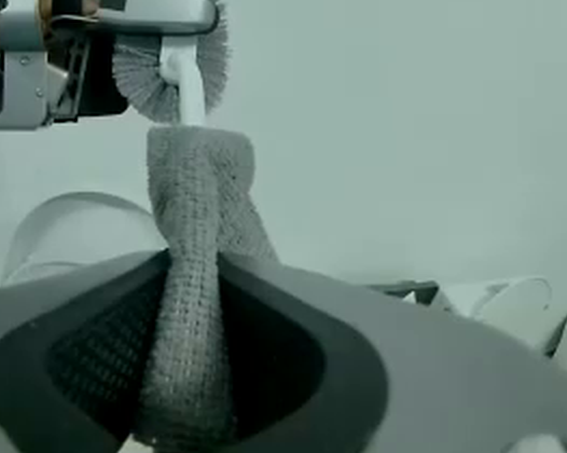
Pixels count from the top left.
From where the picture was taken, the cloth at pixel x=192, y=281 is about 10 cm away.
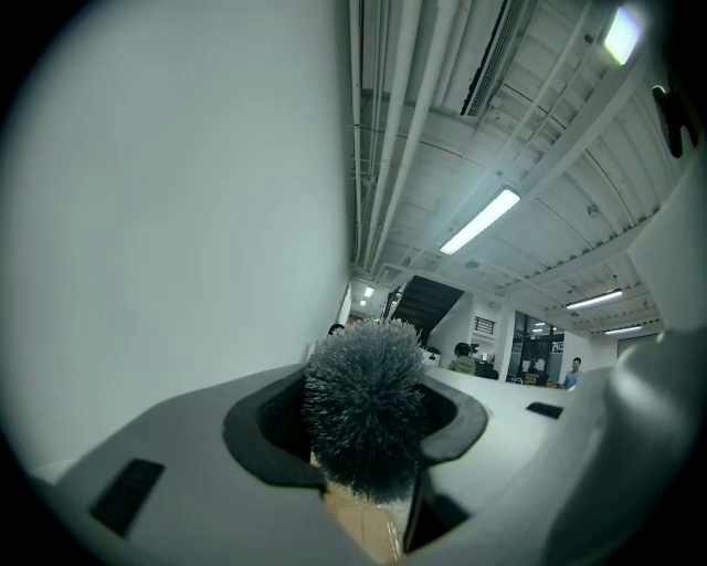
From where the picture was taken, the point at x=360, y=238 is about 228 cm away.
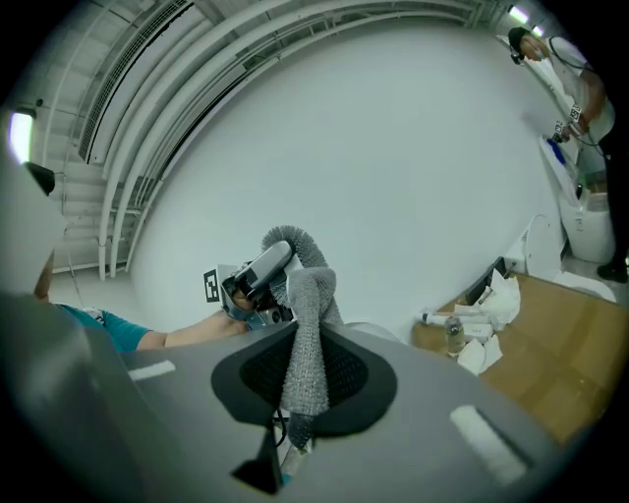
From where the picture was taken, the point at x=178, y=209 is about 94 cm away.
